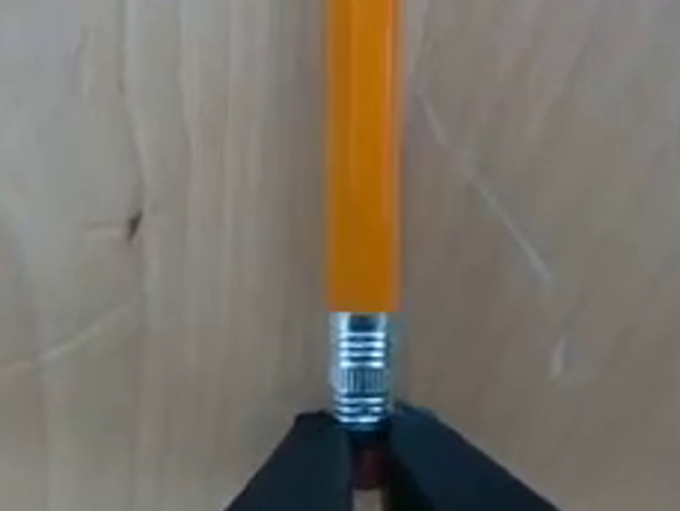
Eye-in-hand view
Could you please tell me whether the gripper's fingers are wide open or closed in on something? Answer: The gripper's fingers are closed in around the eraser end of the pencil.
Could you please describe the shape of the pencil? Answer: The pencil is long, straight and thin.
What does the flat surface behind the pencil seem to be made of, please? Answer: Light-coloured wood
Range to the surface at (283, 402)? (in metres) Answer: 0.108
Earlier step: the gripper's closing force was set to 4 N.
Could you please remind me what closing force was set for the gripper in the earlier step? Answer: 4 N
